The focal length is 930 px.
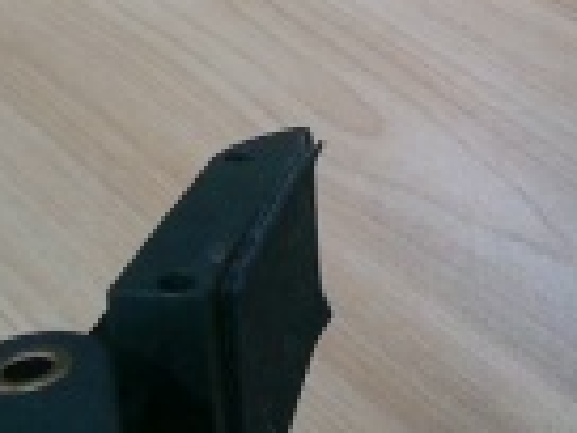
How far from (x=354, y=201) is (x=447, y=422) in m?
0.049

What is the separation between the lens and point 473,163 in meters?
0.178

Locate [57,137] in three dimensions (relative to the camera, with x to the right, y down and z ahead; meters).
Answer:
(-0.048, -0.017, 0.212)

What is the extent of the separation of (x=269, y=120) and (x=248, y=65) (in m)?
0.018

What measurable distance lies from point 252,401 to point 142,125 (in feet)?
0.450

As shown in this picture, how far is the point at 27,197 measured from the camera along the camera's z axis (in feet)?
0.669

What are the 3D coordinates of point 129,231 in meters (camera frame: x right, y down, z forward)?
(-0.030, 0.003, 0.192)

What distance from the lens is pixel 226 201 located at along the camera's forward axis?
0.284 ft

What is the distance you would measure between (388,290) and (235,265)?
3.72 inches

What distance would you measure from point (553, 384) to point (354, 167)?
2.38 inches

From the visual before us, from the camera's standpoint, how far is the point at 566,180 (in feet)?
0.558

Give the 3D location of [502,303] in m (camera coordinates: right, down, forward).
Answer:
(0.038, 0.015, 0.160)

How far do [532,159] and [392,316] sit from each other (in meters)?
0.042

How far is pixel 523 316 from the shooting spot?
0.517 feet

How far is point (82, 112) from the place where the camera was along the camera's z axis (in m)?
0.214

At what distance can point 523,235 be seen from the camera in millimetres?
166

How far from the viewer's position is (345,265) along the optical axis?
173 millimetres

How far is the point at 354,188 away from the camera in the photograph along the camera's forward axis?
0.182 metres
